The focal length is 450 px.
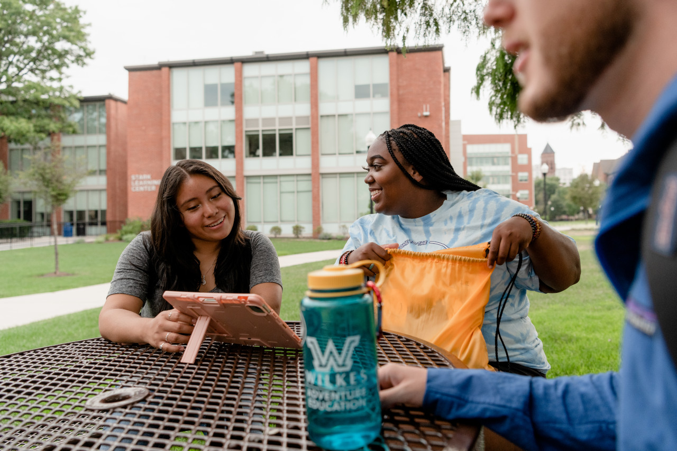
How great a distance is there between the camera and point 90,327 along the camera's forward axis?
553 cm

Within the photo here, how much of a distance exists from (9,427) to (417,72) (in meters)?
23.0

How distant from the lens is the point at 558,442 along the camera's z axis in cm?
94

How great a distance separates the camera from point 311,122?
22.6 meters

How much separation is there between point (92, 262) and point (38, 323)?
8.68m

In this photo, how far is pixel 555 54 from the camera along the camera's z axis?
0.78 m

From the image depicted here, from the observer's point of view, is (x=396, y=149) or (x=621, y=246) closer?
(x=621, y=246)

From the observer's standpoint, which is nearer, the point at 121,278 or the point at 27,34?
the point at 121,278

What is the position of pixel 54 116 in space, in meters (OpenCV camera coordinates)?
(-16.85, -6.50, 26.64)

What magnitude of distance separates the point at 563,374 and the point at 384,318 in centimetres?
223

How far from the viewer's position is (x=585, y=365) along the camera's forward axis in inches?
143

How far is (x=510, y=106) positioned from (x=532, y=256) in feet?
7.95

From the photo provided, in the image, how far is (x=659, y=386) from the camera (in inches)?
23.1

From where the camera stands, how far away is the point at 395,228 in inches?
92.9

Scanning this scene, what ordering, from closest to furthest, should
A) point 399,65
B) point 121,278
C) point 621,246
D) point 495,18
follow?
point 621,246 < point 495,18 < point 121,278 < point 399,65

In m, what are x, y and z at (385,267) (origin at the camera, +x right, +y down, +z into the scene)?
(0.21, 0.19, 1.98)

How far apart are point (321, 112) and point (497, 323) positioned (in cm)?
2190

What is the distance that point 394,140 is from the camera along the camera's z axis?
239cm

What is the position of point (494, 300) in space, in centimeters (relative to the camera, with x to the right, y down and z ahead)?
(69, 33, 199)

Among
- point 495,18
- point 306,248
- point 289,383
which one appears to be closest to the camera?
point 495,18

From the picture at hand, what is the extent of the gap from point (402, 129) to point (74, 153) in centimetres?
3191

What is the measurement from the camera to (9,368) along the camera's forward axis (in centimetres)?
151

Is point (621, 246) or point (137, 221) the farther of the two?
point (137, 221)
